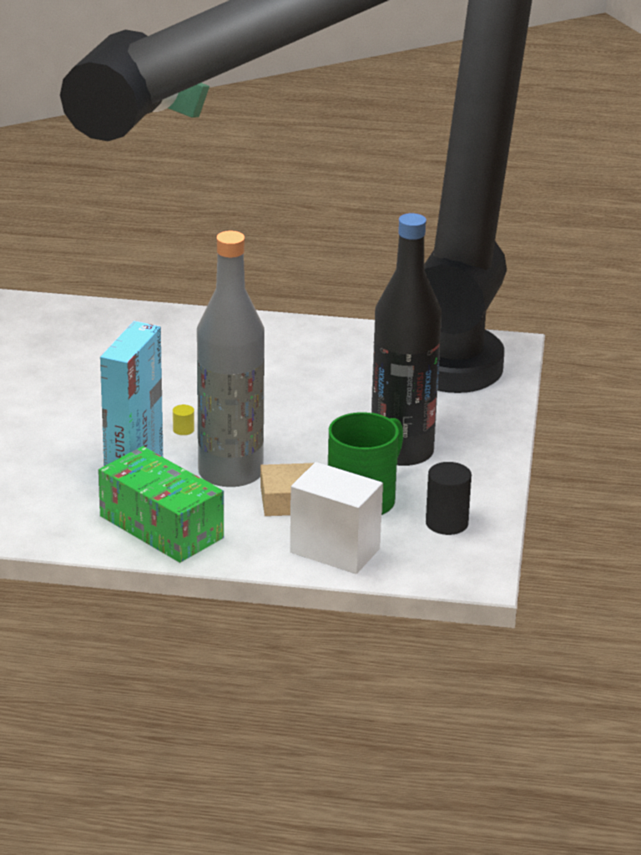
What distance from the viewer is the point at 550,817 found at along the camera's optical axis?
3493 mm

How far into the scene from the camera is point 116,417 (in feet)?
8.354

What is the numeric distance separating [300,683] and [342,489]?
1349 millimetres

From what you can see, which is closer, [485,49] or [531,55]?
[485,49]

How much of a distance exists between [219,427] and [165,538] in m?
0.160

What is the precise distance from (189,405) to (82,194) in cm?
264.6

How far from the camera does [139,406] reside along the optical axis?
256.2cm

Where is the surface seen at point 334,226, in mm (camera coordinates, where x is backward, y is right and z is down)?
(-5170, 31, -454)

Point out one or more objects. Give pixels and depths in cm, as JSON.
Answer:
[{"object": "block", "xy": [335, 518], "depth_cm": 245.3}, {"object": "cylinder", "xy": [448, 498], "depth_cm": 251.8}]

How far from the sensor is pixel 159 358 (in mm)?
2589

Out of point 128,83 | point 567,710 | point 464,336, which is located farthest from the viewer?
point 567,710

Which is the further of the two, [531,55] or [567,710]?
[531,55]

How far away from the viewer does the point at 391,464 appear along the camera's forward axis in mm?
2551

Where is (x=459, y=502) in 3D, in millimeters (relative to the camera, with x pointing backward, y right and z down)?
(-2524, 153, 82)

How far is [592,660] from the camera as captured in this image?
150.63 inches

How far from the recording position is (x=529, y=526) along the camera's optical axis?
416.2cm

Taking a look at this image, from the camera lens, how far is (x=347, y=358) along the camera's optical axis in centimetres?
287.3

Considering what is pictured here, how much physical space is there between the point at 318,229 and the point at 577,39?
52.94 inches
